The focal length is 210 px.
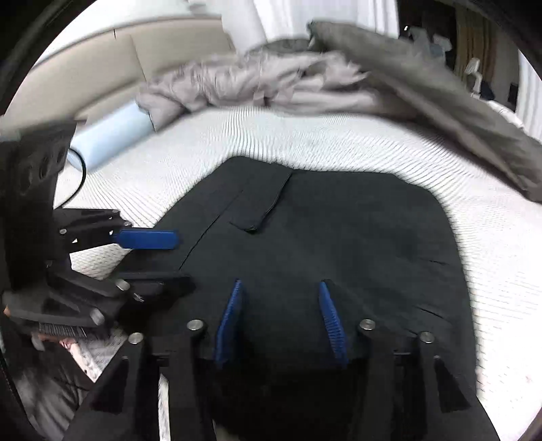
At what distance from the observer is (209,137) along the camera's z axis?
0.505 m

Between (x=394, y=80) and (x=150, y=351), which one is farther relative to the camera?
(x=394, y=80)

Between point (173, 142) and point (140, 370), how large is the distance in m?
0.611

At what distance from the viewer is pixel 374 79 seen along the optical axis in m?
0.416

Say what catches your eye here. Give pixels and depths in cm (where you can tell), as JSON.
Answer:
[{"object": "mattress", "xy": [306, 141], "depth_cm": 41.3}, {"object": "beige headboard", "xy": [100, 68]}, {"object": "light blue bolster", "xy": [111, 136], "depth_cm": 54.3}]

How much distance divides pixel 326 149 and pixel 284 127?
17.3cm

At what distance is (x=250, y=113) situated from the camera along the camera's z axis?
2.039ft

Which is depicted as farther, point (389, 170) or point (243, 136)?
point (243, 136)

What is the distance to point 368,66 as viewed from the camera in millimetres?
403

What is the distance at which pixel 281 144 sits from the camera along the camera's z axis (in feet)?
1.353

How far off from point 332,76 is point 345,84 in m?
0.044

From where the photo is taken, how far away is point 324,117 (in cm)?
53.3

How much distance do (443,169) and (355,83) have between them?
380 mm

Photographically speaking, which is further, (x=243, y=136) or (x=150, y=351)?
(x=243, y=136)

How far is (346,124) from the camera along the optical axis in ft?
1.595

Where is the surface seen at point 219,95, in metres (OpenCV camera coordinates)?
(-0.223, -0.525, 0.678)

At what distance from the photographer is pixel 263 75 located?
1.876 ft

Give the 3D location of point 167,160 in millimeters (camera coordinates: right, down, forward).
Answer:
(-257, -161, 425)
